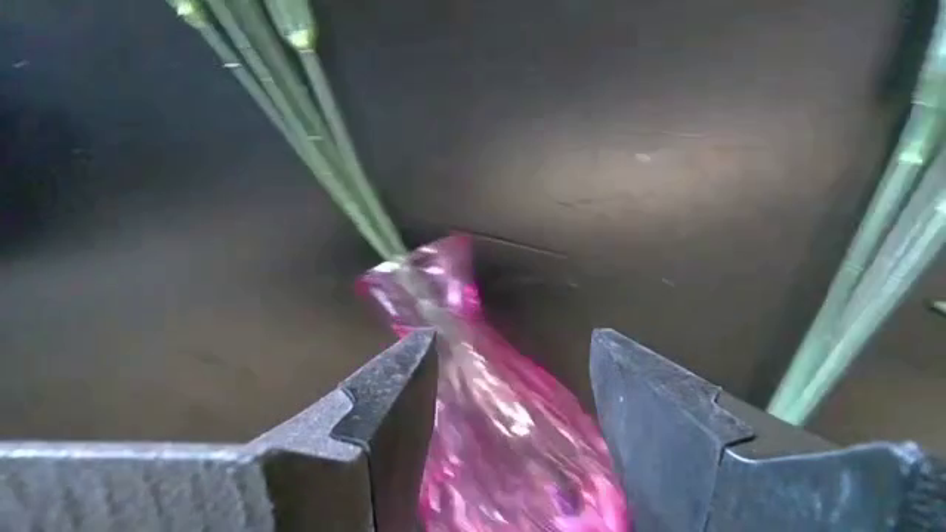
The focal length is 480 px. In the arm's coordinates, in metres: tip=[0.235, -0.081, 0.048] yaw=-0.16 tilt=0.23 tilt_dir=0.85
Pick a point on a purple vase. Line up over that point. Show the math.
Purple vase: at (521, 478)
Going straight down, the gripper lands at: (486, 302)
Gap right in the picture ≈ 0.007 m
Gap up in the picture ≈ -0.051 m
Picture right, in the arm's axes = (cos(yaw), sin(yaw)) = (cos(-0.16), sin(-0.16)) = (0.987, -0.159)
Picture up, in the arm's axes = (-sin(yaw), cos(yaw)) = (0.159, 0.987)
Move = gap right * picture right + gap up * picture up = 0.007 * (0.987, -0.159) + (-0.051) * (0.159, 0.987) = (-0.001, -0.051) m
Target = tip + move = (0.235, -0.081) + (-0.001, -0.051) = (0.234, -0.132) m
Length of the move = sqrt((-0.001)^2 + (-0.051)^2) = 0.051 m
Already lined up (within 0.02 m)? 0.051 >= 0.02, so no
